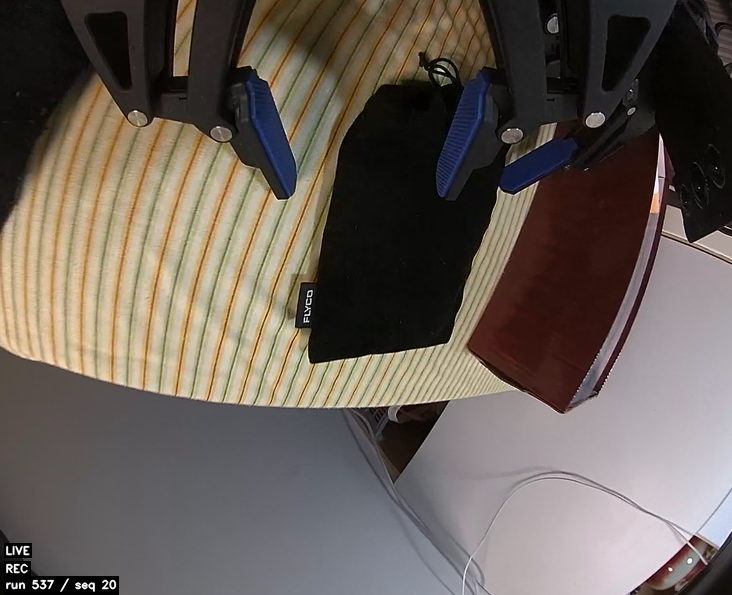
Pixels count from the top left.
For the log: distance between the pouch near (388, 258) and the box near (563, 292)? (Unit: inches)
Roughly 5.3 in.
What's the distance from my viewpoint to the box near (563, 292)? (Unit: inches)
Estimated at 7.0 in.
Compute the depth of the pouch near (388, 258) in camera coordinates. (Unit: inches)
About 5.5 in.
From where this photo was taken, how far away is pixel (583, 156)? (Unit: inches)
Depth: 5.1 in.
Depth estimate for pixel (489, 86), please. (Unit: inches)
2.2 in.
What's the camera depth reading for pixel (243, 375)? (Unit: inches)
About 5.8 in.
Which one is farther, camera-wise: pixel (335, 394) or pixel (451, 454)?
The farther one is pixel (451, 454).
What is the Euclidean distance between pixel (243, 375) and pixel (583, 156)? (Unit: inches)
9.1 in
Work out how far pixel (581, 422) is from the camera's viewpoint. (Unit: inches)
11.8 in, roughly.
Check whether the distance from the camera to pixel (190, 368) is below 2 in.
No.
